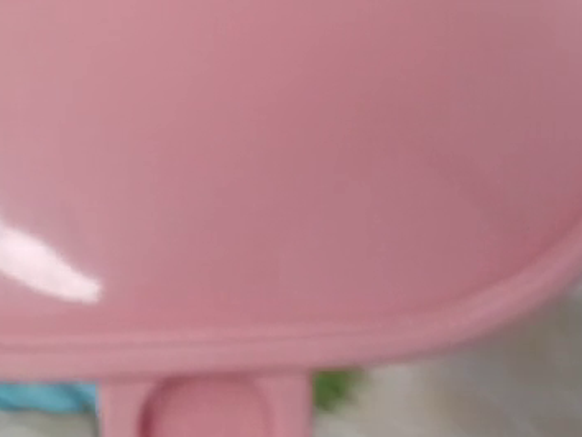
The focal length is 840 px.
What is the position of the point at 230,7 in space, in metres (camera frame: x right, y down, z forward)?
(-0.006, -0.023, 0.088)

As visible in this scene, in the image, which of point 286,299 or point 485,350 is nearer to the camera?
point 286,299

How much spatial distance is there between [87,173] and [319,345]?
31 mm

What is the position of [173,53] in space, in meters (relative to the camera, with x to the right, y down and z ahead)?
(-0.012, -0.018, 0.088)

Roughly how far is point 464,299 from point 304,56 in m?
0.03

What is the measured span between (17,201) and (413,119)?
0.04 metres

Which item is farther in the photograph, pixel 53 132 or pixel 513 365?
pixel 513 365

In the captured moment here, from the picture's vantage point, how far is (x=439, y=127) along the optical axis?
9.1 centimetres

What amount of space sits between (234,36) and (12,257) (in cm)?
3.3

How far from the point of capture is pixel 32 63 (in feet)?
0.28

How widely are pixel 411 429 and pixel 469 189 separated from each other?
0.23m

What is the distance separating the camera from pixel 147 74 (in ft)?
0.29

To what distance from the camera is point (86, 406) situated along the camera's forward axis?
0.928 ft

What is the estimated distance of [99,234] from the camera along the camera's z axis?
8.7 cm

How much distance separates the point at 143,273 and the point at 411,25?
39mm

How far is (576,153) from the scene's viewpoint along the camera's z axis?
9.3 centimetres

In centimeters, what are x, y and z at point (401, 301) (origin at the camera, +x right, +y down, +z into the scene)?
(1.2, 0.9, 9.1)

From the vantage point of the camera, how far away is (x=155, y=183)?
88mm

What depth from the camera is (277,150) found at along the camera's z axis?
0.09m

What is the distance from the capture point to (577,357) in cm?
32.1

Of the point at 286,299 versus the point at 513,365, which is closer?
the point at 286,299
